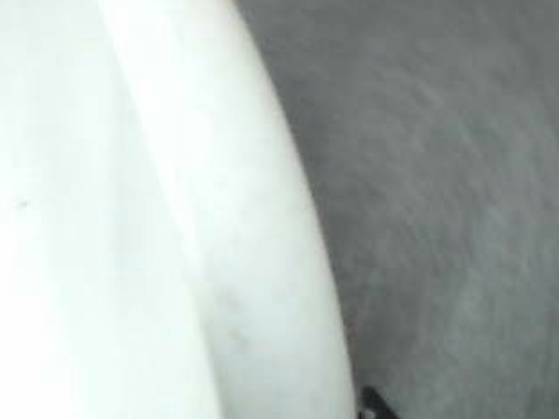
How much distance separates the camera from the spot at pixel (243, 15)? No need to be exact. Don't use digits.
thirty centimetres
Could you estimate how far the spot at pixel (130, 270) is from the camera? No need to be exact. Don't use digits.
twenty centimetres
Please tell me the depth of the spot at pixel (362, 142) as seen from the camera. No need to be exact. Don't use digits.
twenty-six centimetres
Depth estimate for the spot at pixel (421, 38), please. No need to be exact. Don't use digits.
twenty-five centimetres
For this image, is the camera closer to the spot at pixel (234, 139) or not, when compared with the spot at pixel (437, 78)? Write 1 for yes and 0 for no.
1
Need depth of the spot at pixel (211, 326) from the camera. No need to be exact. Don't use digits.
seven centimetres
